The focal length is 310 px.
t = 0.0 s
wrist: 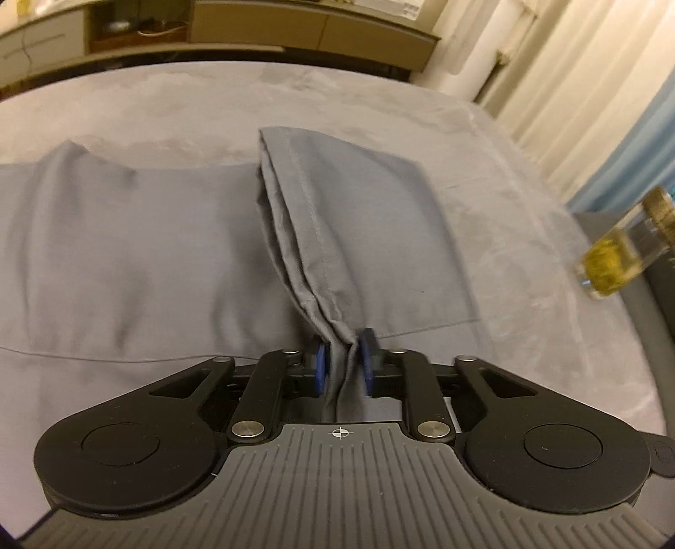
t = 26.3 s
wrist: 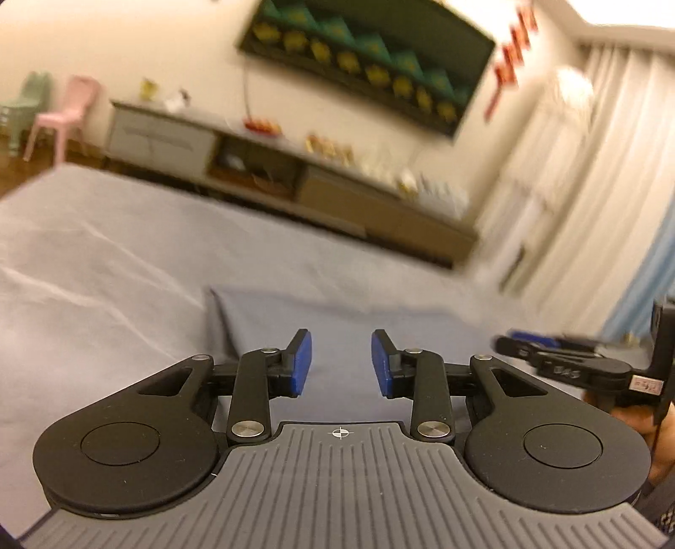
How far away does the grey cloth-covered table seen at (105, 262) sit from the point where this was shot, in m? 0.278
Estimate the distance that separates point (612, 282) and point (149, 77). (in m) 2.981
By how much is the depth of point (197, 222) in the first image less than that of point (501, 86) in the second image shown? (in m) 1.587
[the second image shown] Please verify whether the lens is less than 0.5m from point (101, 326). yes
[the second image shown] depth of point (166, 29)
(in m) 1.180
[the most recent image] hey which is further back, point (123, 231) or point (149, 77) point (149, 77)
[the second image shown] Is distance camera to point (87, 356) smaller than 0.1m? no
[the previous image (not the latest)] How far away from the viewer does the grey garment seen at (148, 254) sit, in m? 0.162
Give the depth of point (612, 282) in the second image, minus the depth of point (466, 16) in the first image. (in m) 0.266
